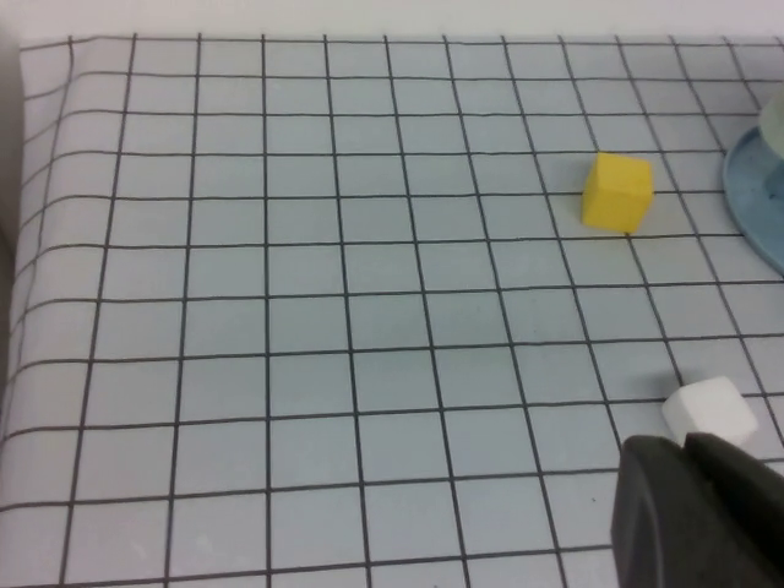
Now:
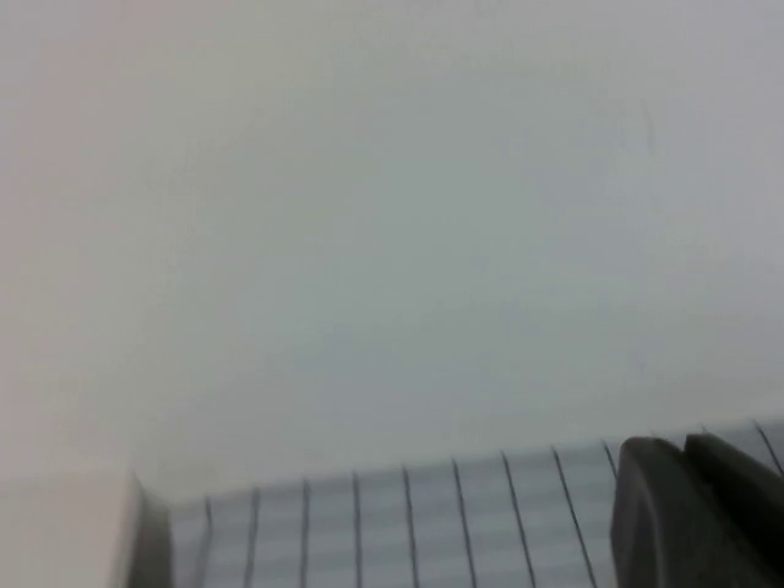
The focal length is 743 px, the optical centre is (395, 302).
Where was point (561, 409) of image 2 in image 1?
out of view
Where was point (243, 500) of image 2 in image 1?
[120, 45]
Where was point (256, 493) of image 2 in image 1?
[134, 36]
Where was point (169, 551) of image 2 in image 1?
[24, 108]
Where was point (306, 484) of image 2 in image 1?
[202, 40]
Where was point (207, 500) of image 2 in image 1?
[70, 40]
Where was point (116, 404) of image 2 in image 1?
out of view
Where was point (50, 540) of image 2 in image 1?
out of view
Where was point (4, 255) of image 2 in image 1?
out of view
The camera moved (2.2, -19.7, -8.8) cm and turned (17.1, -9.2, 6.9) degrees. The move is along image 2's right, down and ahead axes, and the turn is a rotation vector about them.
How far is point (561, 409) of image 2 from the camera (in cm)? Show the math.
Same point in image 1: out of view, so can't triangulate
Depth ≈ 73.6 cm
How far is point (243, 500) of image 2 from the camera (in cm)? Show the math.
Same point in image 1: (120, 45)
Lens distortion: small
Corrected for the turn = (120, 45) rotated by (-17.1, 9.2, -6.9) degrees = (246, 307)
Shift in y = 307 - 500 = -193 px
Pixels from centre = 307 - 302 = 5 px
Depth = (focal length × move down - pixels from centre × move ahead) / shift = (743 × (-19.7) - 5 × (-8.8)) / (-193) = (-14637.1 - (-44)) / (-193) = -14593.1 / (-193) = 75.6 cm
